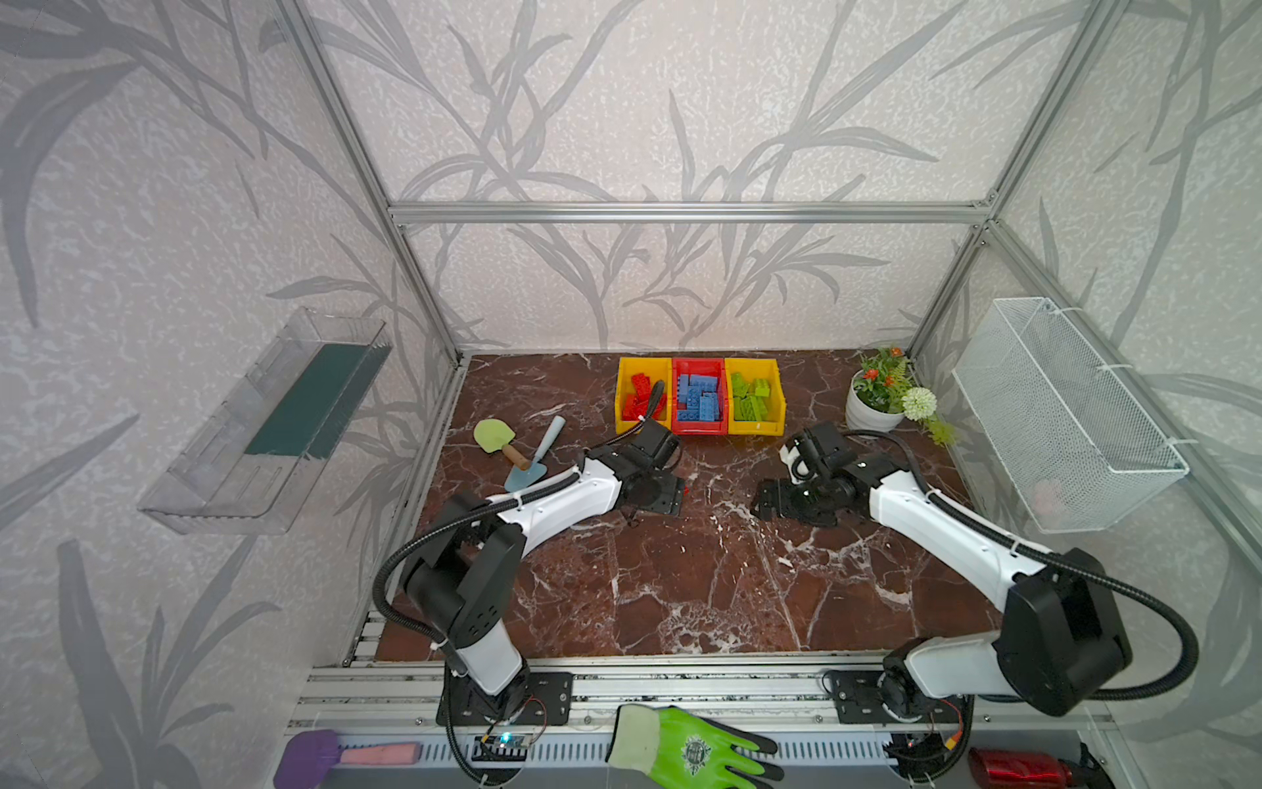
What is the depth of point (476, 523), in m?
0.507
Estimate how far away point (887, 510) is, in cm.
57.7
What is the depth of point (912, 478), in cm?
58.5
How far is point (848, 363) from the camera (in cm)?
121.1
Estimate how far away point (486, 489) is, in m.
0.985
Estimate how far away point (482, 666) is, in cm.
57.1
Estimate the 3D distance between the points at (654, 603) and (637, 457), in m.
0.307
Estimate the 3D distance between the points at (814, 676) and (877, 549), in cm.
25.8
